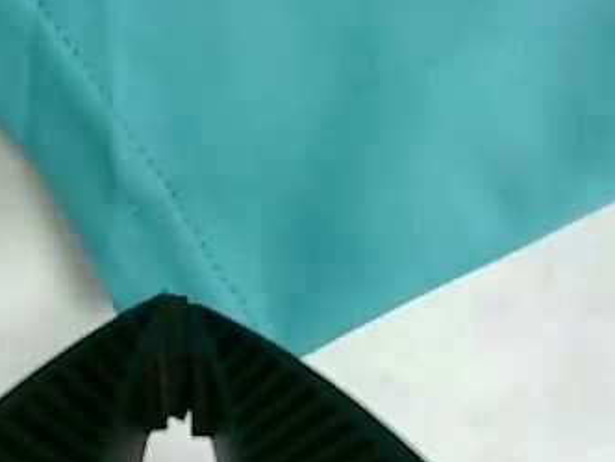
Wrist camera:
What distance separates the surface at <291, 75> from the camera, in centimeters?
Approximately 14.2 centimeters.
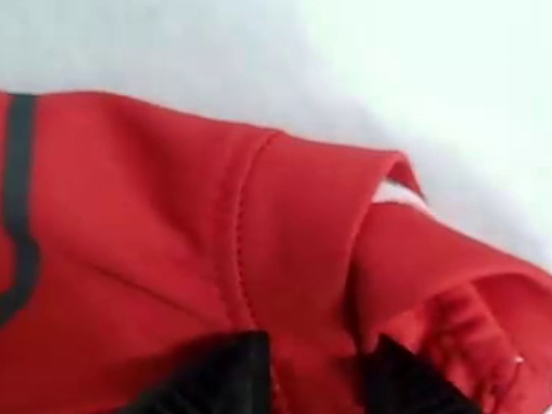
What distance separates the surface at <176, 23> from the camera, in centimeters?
Approximately 11.2 centimeters.
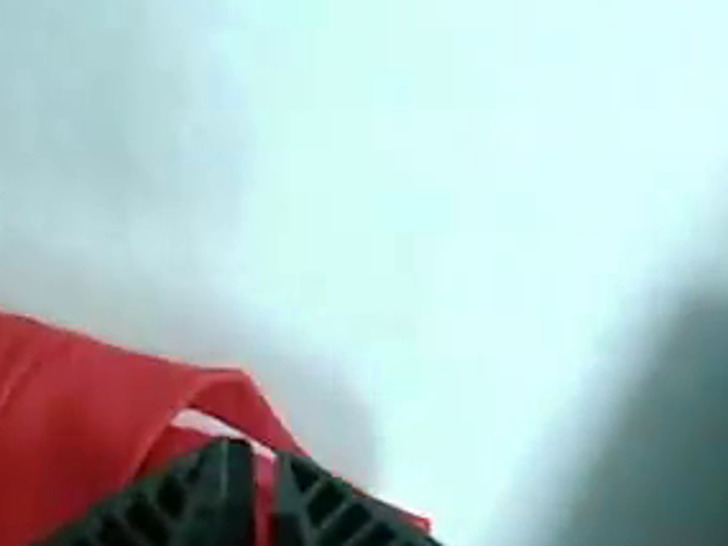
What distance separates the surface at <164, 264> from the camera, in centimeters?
Approximately 16.3 centimeters.
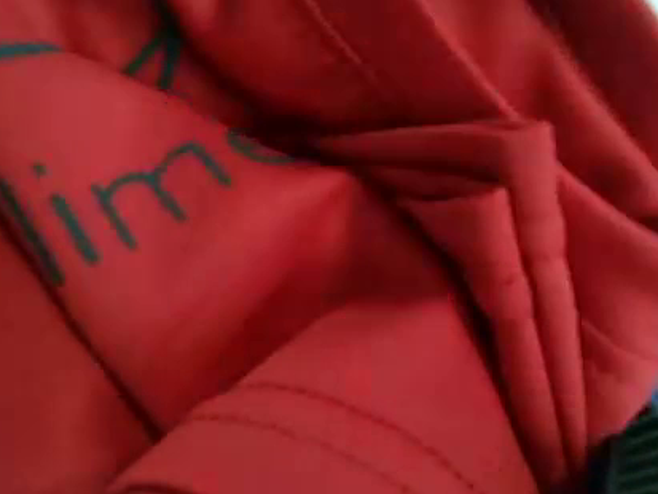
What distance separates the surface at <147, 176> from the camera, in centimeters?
Approximately 13.2 centimeters.
